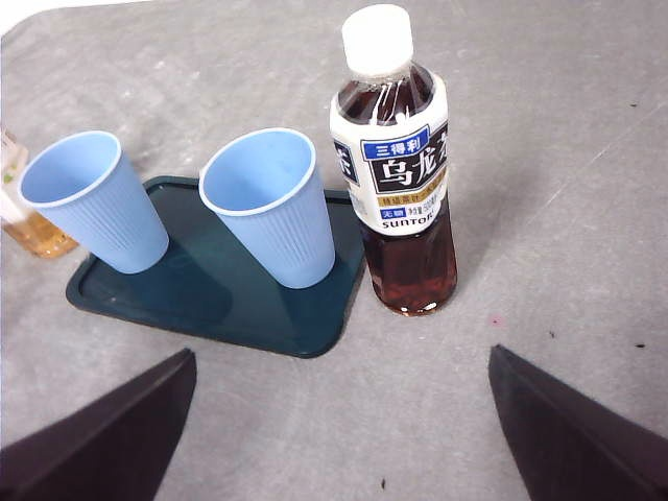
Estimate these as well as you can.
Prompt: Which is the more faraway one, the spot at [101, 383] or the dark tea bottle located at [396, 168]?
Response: spot at [101, 383]

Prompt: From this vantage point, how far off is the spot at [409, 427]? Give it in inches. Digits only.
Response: 12.0

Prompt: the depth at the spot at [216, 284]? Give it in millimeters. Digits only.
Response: 408

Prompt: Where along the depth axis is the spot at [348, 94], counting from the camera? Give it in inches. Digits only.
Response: 9.1

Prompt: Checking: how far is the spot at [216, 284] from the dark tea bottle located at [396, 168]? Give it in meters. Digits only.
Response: 0.232

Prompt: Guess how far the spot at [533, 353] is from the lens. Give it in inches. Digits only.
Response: 12.5

